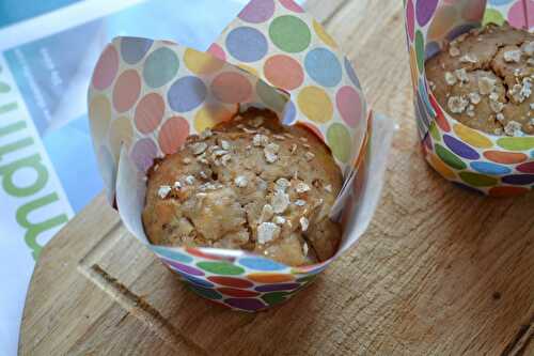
Not the length, the width: how wide is the muffin @ (x=247, y=190) in millimetres? Just the number. -> 65
